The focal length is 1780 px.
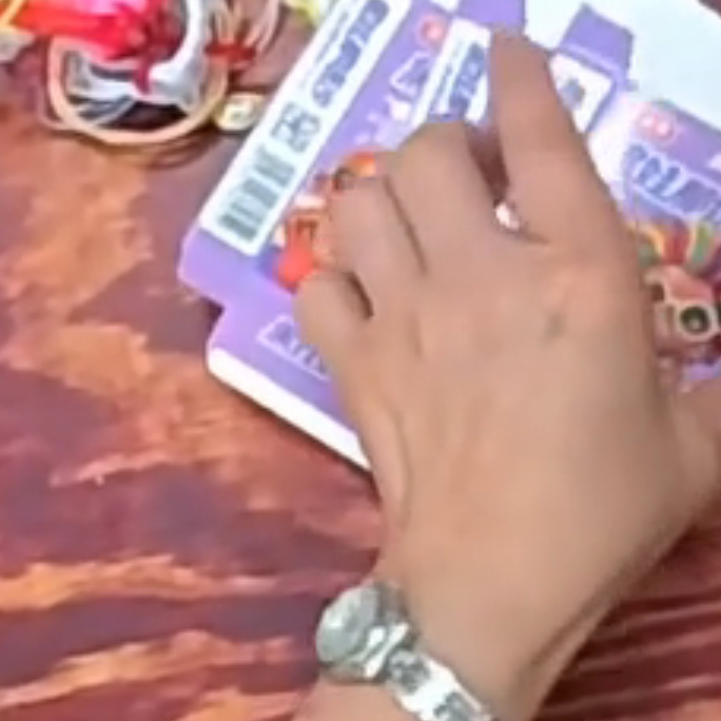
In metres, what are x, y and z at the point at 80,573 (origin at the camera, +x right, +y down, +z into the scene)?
(-0.078, 0.060, 0.497)

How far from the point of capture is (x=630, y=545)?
1.299 ft

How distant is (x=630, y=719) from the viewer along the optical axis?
0.473 meters

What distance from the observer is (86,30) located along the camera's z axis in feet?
1.577

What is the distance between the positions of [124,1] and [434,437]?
0.512ft

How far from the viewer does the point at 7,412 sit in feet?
1.649

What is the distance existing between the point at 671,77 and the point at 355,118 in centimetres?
8.9

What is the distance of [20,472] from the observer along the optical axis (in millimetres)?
499

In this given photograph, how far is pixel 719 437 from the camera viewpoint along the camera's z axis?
1.414ft

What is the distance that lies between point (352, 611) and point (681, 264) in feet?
0.486

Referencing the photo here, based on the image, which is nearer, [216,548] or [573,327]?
[573,327]

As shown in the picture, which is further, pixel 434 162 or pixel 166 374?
pixel 166 374

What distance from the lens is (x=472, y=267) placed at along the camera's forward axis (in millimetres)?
432

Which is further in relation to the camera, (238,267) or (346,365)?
(238,267)

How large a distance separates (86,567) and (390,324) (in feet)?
0.401

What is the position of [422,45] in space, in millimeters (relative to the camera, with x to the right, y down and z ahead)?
(17, -87, 495)

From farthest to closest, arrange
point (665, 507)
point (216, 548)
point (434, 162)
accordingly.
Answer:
point (216, 548) → point (434, 162) → point (665, 507)

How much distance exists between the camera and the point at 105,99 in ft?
1.643

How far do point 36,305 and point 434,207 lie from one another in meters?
0.130

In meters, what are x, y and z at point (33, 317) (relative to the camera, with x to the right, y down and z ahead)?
(-0.093, -0.012, 0.505)

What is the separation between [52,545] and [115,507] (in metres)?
0.021

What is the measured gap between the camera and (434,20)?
49.6 centimetres

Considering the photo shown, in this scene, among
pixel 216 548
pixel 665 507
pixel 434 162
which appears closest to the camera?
pixel 665 507
